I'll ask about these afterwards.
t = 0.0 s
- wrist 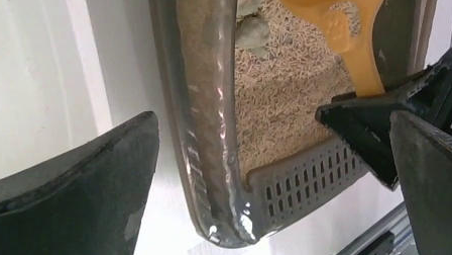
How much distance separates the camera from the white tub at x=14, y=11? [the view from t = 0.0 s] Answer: The white tub at x=14, y=11 sits about 21.8 centimetres away.
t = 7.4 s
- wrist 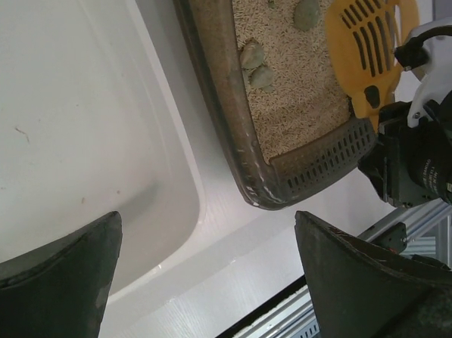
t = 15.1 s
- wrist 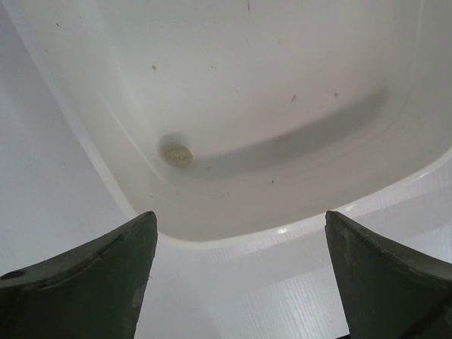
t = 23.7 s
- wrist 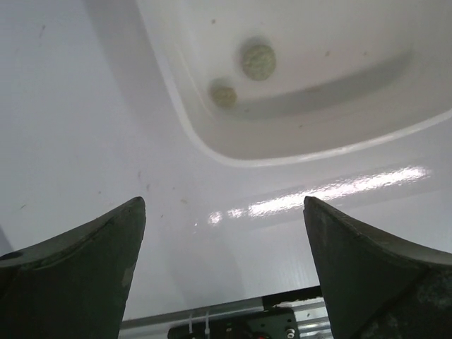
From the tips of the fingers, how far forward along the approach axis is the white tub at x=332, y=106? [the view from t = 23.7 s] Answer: Around 16.9 centimetres to go.
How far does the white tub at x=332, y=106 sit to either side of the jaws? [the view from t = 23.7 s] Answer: About 12.0 centimetres right.
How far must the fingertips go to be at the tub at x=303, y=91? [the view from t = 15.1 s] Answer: Close to 16.5 centimetres.
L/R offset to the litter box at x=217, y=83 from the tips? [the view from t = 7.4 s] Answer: 0.9 centimetres right, approximately.
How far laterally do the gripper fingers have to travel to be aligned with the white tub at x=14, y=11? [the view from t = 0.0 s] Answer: Close to 14.6 centimetres left.
